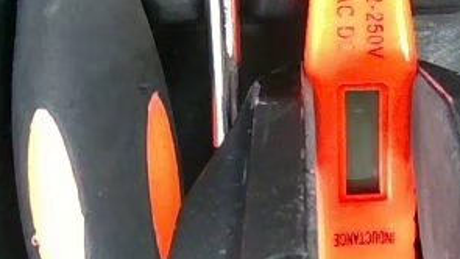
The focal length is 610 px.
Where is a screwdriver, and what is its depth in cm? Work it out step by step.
Location: (95, 153)
Edge pixels: (16, 31), (146, 18)
Span in pixels = √((146 - 16)² + (31 - 18)²) = 131 px
Real span ≈ 1.8 cm
Depth = focal length · real span / span in pixels = 610 · 1.8 / 131 = 8.4 cm
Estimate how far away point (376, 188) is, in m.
0.10
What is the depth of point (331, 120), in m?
0.10
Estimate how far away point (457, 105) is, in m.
0.08
